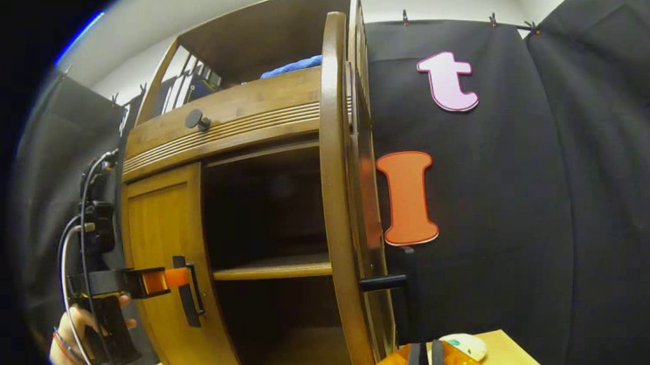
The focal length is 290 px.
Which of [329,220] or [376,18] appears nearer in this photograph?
[329,220]

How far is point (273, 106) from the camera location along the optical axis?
0.493m

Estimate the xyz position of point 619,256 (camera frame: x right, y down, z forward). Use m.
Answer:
(0.817, 0.209, 0.430)

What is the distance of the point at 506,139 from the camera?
31.94 inches

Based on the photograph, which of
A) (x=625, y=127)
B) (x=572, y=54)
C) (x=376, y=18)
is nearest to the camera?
(x=625, y=127)

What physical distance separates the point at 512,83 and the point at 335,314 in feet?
3.762

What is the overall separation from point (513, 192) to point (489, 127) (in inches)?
10.86

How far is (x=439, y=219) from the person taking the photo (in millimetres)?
839

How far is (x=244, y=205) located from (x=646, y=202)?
4.009ft

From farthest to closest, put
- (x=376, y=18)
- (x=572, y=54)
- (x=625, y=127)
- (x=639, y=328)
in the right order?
(x=376, y=18)
(x=572, y=54)
(x=625, y=127)
(x=639, y=328)

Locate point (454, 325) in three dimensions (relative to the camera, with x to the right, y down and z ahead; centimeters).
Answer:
(41.5, 55.4, 75.8)

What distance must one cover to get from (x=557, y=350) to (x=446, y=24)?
1641 mm

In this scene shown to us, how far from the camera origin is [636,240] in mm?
380

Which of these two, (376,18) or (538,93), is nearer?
(538,93)

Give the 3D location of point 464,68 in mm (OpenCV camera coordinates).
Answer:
(485, -527, 909)

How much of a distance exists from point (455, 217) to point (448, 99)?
481 millimetres

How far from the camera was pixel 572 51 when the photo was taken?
2.118 ft

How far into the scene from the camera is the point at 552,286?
2.112ft

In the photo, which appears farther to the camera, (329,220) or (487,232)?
(487,232)

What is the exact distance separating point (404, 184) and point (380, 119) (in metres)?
0.277

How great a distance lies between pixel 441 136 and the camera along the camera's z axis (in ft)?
2.889

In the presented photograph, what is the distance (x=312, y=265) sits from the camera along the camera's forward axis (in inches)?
18.89

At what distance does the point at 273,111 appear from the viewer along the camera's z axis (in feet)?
1.605
